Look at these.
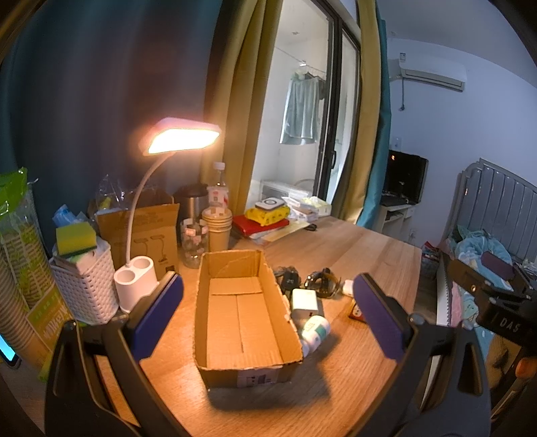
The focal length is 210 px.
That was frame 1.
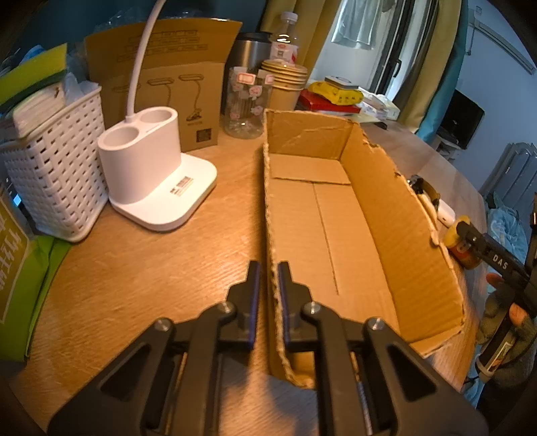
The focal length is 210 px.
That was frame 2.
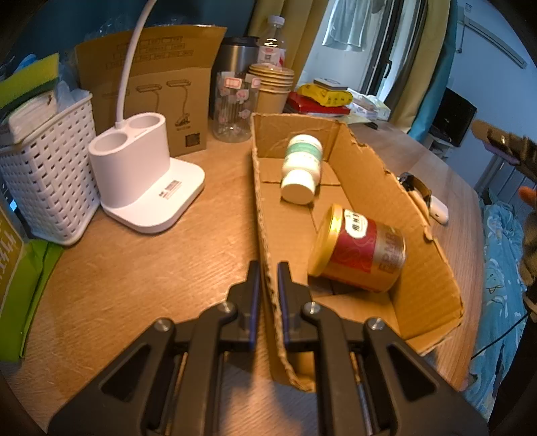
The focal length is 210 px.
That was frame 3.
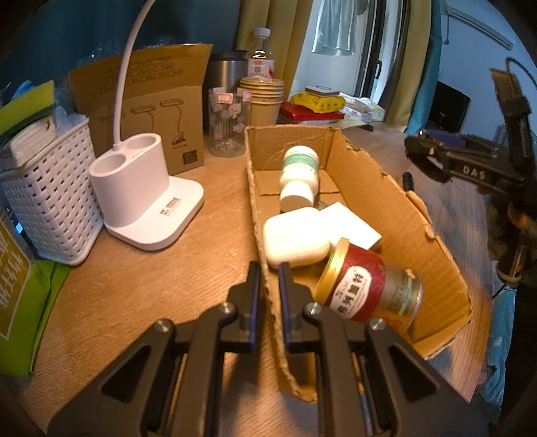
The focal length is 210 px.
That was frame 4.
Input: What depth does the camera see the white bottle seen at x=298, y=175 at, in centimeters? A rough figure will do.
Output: About 20cm.
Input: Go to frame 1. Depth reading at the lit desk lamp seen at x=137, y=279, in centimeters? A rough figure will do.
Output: It's about 28cm away.
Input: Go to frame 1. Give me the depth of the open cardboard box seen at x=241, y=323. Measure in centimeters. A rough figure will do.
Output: The open cardboard box seen at x=241, y=323 sits about 31cm away.
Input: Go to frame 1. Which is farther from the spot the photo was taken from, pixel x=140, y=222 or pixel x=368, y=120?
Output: I'd go with pixel x=368, y=120.
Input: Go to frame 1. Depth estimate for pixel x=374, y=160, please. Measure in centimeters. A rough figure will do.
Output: That's 115cm.
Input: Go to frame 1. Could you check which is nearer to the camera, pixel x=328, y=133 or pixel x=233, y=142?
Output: pixel x=233, y=142
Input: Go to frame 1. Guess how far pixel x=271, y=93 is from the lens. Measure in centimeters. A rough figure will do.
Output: Roughly 217cm from the viewpoint.
